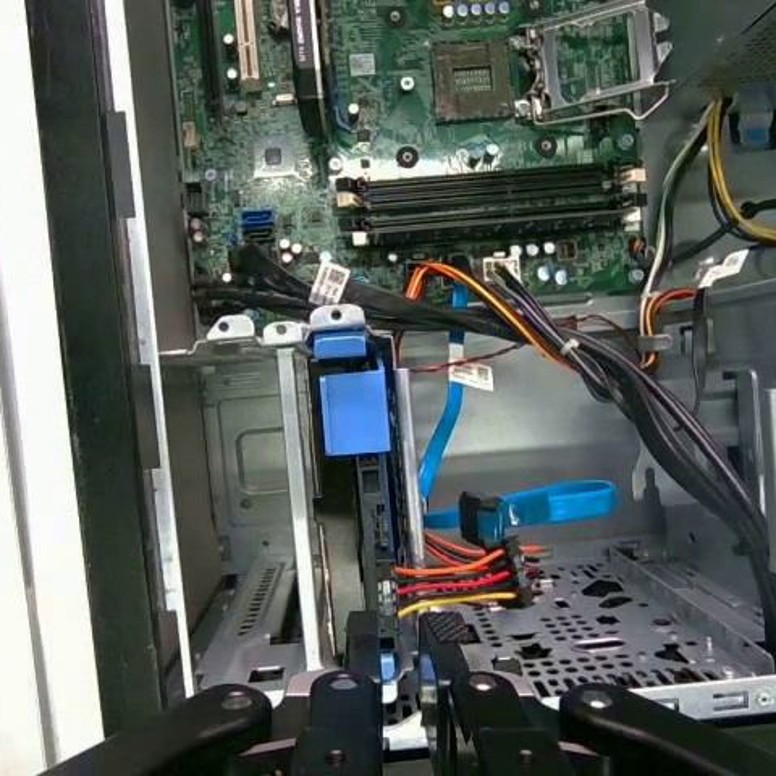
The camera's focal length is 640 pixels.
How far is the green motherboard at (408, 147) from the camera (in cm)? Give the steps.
Physical size ≈ 24.6 cm
Edge pixels: (183, 147), (639, 147)
Size in the image = 639 - 183 = 456 px
Distance from the camera = focal length * physical size / size in the image = 640 * 24.6 / 456 = 34.5 cm
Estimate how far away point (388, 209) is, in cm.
34.0
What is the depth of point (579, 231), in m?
0.346
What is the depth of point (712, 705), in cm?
20.2
